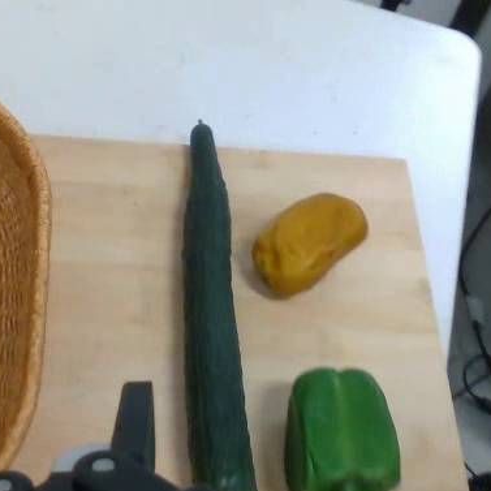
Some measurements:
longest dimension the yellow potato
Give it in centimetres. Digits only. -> 8.9
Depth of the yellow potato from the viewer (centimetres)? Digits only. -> 56.4
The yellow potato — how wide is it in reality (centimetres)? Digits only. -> 5.3
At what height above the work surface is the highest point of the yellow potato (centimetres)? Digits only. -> 5.4
